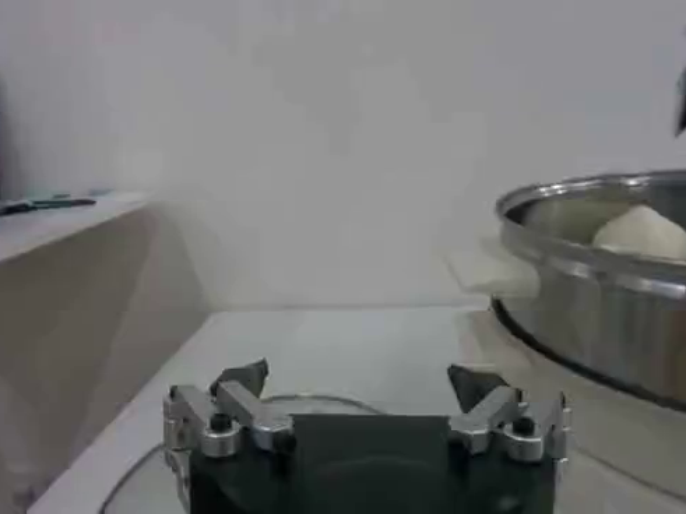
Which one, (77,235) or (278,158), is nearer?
(278,158)

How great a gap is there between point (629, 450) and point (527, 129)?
1.587 ft

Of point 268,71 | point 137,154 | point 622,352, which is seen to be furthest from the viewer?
point 137,154

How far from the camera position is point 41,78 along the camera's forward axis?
70.5cm

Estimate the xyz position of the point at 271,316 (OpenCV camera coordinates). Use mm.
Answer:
(-114, 95, 735)

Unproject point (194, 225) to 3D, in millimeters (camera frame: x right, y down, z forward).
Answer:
(-241, -51, 746)

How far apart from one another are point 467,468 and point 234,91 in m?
0.661

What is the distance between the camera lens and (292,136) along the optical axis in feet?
2.239

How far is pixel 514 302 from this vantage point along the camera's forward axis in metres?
0.299

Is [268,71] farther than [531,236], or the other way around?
[268,71]

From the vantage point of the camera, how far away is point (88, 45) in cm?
68.2

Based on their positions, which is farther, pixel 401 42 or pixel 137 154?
pixel 137 154

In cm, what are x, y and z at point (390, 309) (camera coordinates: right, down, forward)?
(7.3, 8.1, 71.8)

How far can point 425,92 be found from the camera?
63.7 centimetres

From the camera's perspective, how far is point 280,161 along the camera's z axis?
0.696 m

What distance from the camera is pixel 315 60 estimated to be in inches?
25.46

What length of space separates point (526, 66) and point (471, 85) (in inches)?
2.82

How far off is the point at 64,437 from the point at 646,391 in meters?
1.041

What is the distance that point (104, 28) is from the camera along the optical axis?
2.203 feet

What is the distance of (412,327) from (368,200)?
0.199 m

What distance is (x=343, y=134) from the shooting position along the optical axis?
2.203 feet

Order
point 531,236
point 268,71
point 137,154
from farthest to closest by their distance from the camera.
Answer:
point 137,154 → point 268,71 → point 531,236

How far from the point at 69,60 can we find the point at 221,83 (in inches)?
9.60
